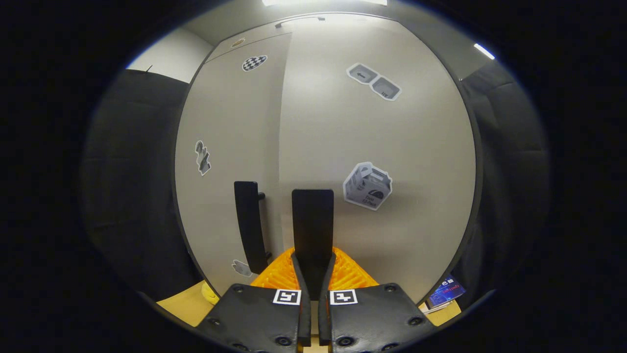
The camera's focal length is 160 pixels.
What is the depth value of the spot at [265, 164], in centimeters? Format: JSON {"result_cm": 21.5}
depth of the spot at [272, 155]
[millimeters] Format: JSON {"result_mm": 213}
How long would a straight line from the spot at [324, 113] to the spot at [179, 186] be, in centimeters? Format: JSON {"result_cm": 32.7}
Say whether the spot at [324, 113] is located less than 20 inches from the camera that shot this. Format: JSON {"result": true}
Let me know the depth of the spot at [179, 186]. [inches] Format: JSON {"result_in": 9.6}
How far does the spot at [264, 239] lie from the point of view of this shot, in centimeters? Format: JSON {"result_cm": 20.7}
